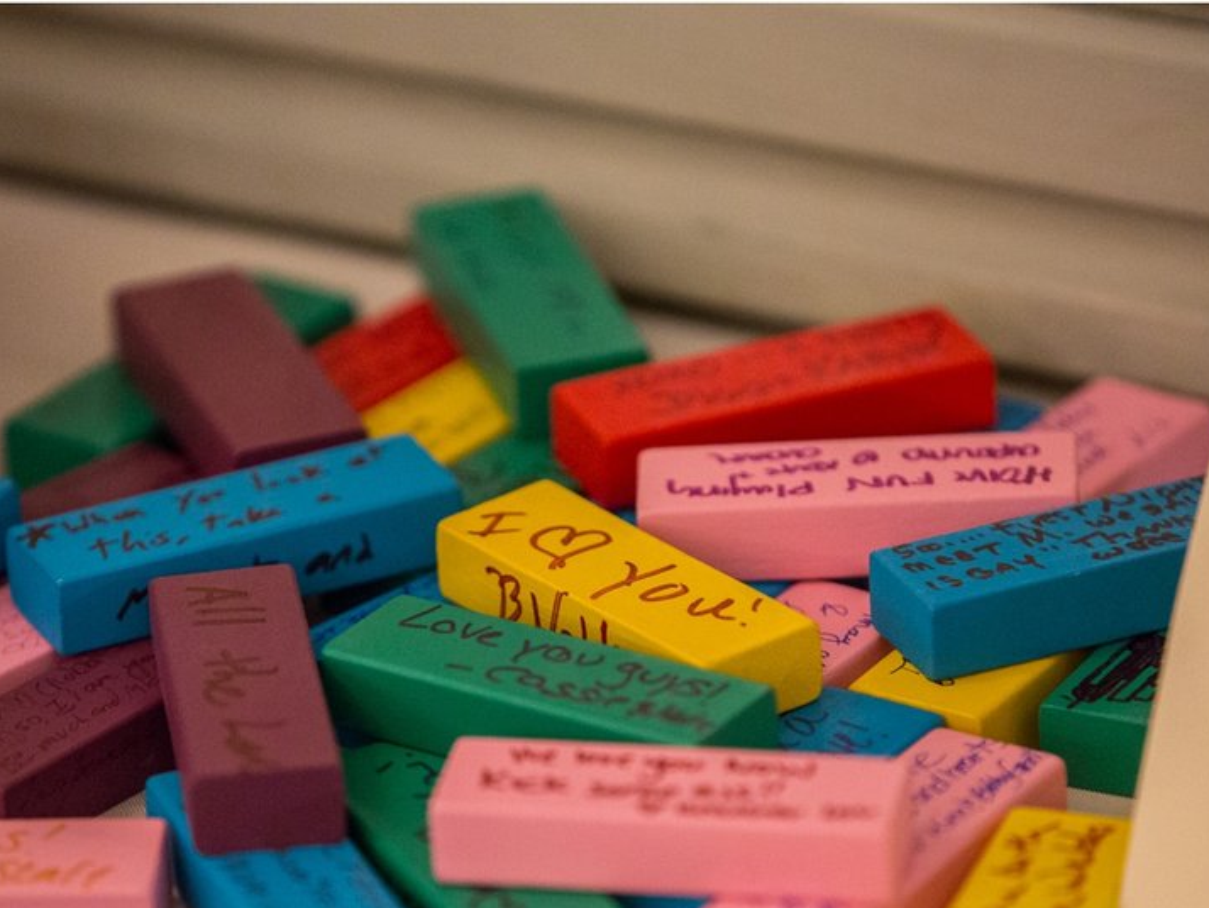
- How far is it from the green wooden block located at (x=525, y=685) over to the light blue block located at (x=231, y=531), in meters? No need to be exact.
- 0.07 meters
- Please estimate the real-world length of the pink block with writing located at (x=669, y=819), taking its longest visible dimension. Report lengths in meters. No need to be exact.
- 0.07 meters
- Estimate the physical length of the green wooden block located at (x=525, y=685) from the picture. Report lengths in meters. No need to be exact.
- 0.07 meters
